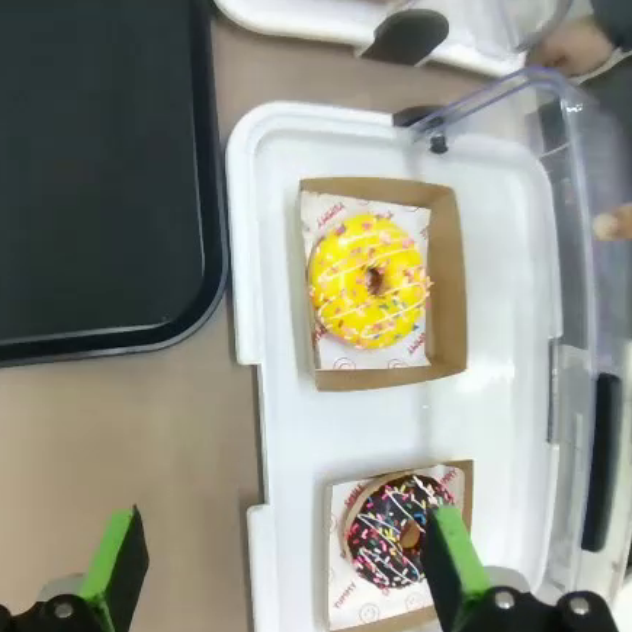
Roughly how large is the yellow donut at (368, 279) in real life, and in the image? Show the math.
True span ≈ 9.0 cm
Opposite edges: (349, 219), (386, 346)
Apparent span = √((386 − 349)² + (346 − 219)²) = 132 px
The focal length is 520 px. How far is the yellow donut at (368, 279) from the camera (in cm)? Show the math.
Depth = focal length × true span / apparent span = 520 × 9.0 / 132 = 35.5 cm
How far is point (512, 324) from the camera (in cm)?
43.3
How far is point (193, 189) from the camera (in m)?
0.343
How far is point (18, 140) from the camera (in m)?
0.304
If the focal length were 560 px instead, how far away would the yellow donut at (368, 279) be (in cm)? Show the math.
Depth = focal length × true span / apparent span = 560 × 9.0 / 132 = 38.2 cm
